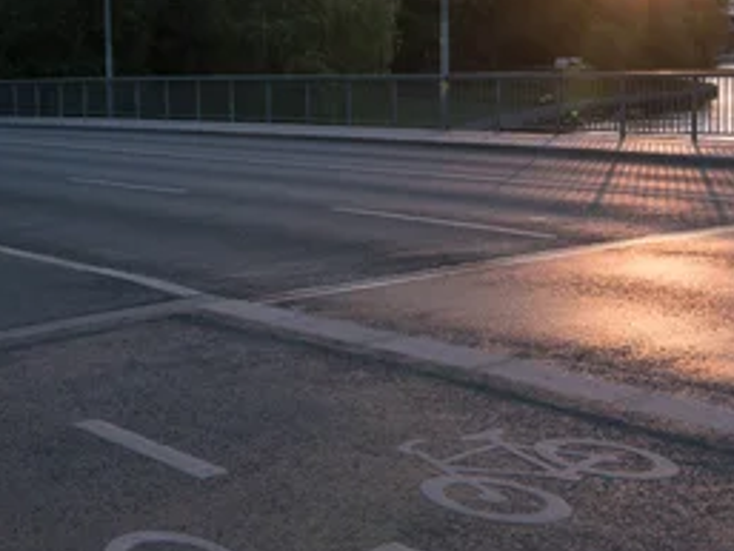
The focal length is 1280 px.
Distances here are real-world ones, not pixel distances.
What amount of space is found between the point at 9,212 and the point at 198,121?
2425 cm

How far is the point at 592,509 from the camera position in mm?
5109

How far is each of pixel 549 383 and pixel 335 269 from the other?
451 cm

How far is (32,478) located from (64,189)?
13640 mm

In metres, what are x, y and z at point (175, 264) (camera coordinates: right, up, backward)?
(-1.72, 0.11, -11.87)

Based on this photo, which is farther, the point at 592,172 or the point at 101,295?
the point at 592,172

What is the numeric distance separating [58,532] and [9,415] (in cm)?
195

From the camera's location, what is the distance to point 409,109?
3233cm

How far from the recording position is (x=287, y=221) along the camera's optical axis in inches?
581

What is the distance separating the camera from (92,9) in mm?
58257

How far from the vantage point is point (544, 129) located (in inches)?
1133

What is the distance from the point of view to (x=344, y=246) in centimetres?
1265

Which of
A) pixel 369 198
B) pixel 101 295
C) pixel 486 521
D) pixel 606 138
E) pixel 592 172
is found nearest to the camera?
pixel 486 521

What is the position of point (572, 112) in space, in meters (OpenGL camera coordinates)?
(4.55, 3.61, -27.88)

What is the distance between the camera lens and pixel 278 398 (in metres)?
7.06

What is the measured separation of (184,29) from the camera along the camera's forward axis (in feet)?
195

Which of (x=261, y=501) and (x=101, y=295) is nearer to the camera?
(x=261, y=501)

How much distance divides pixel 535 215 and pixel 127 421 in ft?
28.8

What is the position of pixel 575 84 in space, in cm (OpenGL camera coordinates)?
(460, 423, -2776)

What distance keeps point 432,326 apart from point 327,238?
470cm

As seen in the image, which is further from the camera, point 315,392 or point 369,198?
point 369,198

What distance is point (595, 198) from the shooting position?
652 inches

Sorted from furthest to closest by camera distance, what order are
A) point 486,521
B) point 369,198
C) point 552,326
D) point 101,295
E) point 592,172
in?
point 592,172, point 369,198, point 101,295, point 552,326, point 486,521
